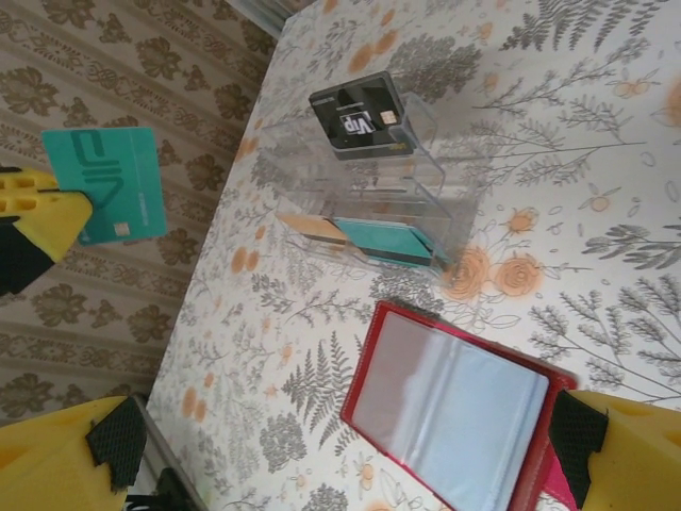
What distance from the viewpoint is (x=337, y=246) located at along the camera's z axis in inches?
16.53

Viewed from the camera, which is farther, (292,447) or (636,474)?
(292,447)

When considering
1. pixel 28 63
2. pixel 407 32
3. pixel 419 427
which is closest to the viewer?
pixel 419 427

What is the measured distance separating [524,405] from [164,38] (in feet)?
2.429

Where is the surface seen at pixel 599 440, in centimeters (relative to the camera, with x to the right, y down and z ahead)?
(4.9, 3.5, 7.8)

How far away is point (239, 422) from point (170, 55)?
1.942ft

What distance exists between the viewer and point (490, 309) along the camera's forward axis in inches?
11.01

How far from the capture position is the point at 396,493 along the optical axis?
0.289 meters

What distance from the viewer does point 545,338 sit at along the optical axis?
248 mm

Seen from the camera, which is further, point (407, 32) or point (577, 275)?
point (407, 32)

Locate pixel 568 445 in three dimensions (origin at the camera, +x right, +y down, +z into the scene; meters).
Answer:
(0.048, 0.041, 0.088)

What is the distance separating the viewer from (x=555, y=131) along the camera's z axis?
0.283m

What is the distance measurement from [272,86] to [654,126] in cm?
57.2

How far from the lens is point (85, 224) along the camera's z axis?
24.9cm

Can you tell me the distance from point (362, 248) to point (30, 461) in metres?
0.313

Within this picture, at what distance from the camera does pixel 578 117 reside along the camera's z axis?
0.275 meters

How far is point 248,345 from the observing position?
1.610 feet

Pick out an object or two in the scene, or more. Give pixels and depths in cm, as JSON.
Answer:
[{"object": "teal card", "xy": [106, 183], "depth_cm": 24.1}]
